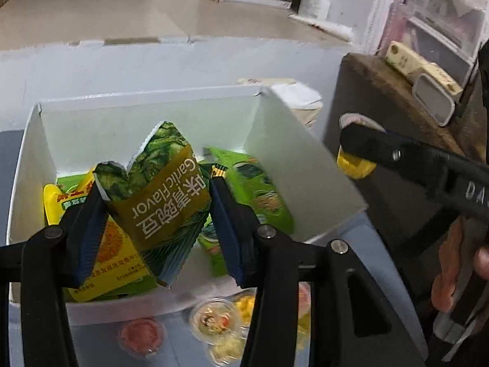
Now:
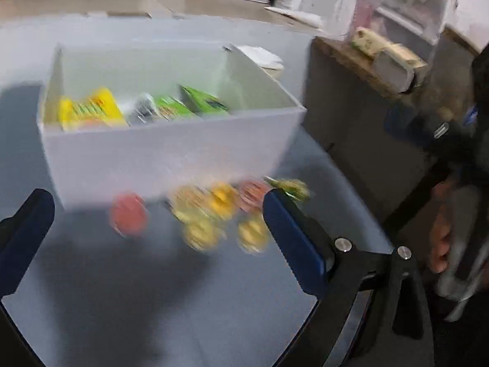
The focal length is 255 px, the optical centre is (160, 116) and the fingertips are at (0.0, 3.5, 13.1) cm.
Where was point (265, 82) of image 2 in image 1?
[313, 148]
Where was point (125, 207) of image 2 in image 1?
[137, 340]
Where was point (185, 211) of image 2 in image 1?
[211, 334]
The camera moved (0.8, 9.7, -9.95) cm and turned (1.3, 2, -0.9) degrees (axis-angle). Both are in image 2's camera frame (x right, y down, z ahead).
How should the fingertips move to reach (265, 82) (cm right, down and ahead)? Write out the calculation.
In image 1: (313, 148)
Lens distortion: too large to triangulate
Estimated depth ≈ 33.9 cm
Right of the camera ≈ 14.9 cm
Down from the camera ≈ -4.9 cm
Offset = (right, down, depth) − fingertips = (14.9, -4.9, 33.9) − (0.0, 3.5, 13.1) = (14.9, -8.4, 20.8) cm
Between the fingers? no
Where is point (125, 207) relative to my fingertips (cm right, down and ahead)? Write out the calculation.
In image 1: (137, 340)
Lens distortion: too large to triangulate
Estimated depth ≈ 25.2 cm
Right of the camera ≈ -3.6 cm
Down from the camera ≈ 9.5 cm
Offset = (right, down, depth) − fingertips = (-3.6, 9.5, 25.2) − (0.0, 3.5, 13.1) = (-3.6, 6.0, 12.1) cm
Between the fingers? no
